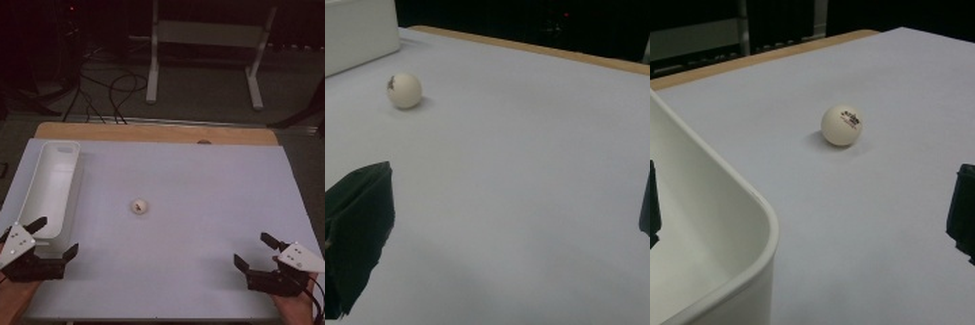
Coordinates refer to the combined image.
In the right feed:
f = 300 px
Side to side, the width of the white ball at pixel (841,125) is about 0.038 m.
